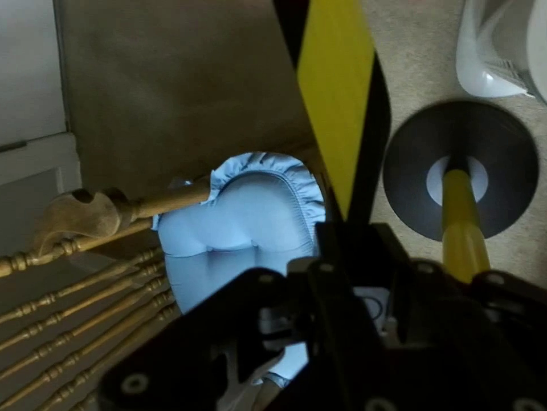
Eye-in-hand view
Is the spot at pixel (x=252, y=43) set back farther from the camera than the spot at pixel (x=216, y=285)? Answer yes or no.
=> yes
Could you figure out which of the spot at pixel (x=170, y=213) and the spot at pixel (x=122, y=83) is farther away? Reply in plain English.
=> Looks like the spot at pixel (x=122, y=83).
distance from camera to the spot at pixel (x=247, y=381)? Measure in cm. Reply in plain English.
=> I'd estimate 11.3 centimeters.
What depth would a depth sensor at the camera report for the spot at pixel (x=85, y=51)? Measure in cm. Reply in plain English.
=> I'd say 129.4 centimeters.
From where this photo was taken, how far away is the spot at pixel (x=219, y=56)? Measure in cm. Reply in plain English.
=> Close to 114.8 centimeters.
how far between the spot at pixel (x=252, y=43) and the spot at pixel (x=216, y=285)
Measure in cm. Reply in plain English.
=> Best guess: 64.3 centimeters.
